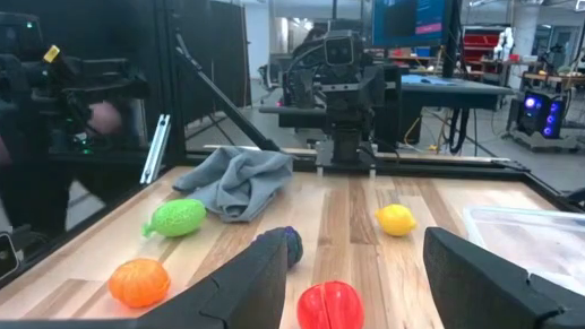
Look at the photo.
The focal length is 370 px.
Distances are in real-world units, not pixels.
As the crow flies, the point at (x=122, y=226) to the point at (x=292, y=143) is 704 millimetres.
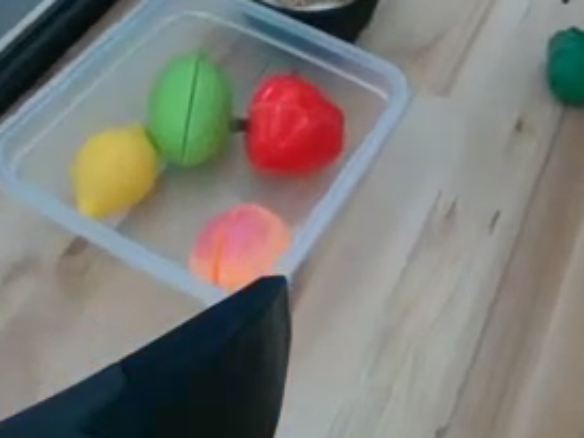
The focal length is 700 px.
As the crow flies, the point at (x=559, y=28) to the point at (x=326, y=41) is 210 millimetres.
